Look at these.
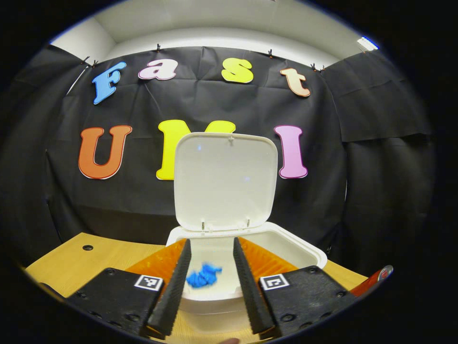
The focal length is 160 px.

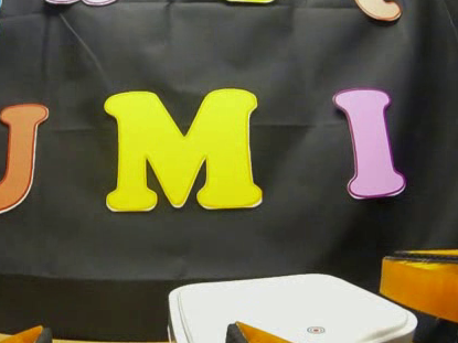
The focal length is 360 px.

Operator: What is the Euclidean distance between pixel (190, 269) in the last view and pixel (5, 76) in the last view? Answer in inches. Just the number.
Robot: 25.1
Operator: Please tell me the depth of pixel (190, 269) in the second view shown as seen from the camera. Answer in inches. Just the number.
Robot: 26.3
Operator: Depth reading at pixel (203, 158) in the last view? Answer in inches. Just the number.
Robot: 27.9
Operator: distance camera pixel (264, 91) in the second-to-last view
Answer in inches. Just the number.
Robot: 27.8
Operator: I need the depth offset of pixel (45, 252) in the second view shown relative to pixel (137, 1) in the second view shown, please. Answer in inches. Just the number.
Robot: -5.9
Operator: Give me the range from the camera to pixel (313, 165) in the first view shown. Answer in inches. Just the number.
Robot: 27.8
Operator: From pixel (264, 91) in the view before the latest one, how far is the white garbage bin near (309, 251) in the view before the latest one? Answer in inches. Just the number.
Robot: 32.5
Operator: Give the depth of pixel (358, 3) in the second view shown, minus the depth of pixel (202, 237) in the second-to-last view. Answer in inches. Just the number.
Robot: 24.8
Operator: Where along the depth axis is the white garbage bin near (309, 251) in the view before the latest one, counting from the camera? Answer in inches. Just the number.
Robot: 6.4
